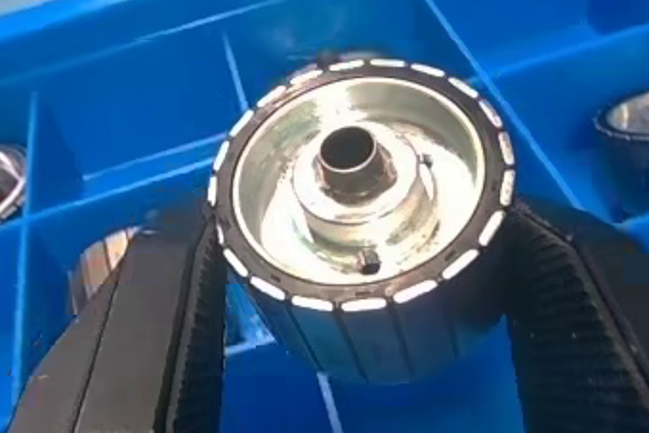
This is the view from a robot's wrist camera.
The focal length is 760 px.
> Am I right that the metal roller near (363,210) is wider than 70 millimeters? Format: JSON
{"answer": false}
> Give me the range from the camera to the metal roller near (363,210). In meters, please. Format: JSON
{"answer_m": 0.086}
